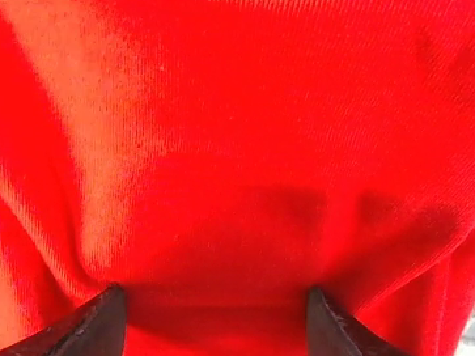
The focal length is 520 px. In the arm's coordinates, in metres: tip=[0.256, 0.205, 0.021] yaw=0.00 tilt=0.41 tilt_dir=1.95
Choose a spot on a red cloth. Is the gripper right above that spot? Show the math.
Red cloth: at (219, 121)
Where the gripper would land: (213, 303)
Offset right in the picture ≈ 0.004 m
Offset up in the picture ≈ 0.055 m
Picture right, in the arm's axes = (cos(yaw), sin(yaw)) = (cos(0.00), sin(0.00)) = (1.000, 0.000)
Picture up, in the arm's axes = (-sin(yaw), cos(yaw)) = (0.000, 1.000)
Move = offset right · picture right + offset up · picture up = 0.004 · (1.000, 0.000) + 0.055 · (0.000, 1.000) = (0.004, 0.055) m
New position = tip + move = (0.256, 0.205) + (0.004, 0.055) = (0.260, 0.260) m
Distance to move = √(0.004² + 0.055²) = 0.055 m
Lined up (within 0.02 m)? 0.055 ≥ 0.02, so no
